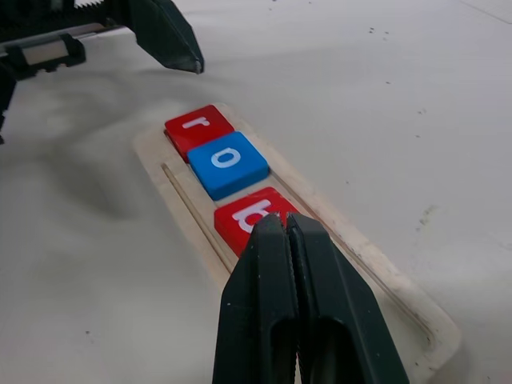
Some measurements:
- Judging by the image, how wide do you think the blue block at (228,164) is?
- approx. 1.2 inches
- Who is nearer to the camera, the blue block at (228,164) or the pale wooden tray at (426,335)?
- the pale wooden tray
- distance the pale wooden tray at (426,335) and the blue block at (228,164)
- approx. 4.1 inches
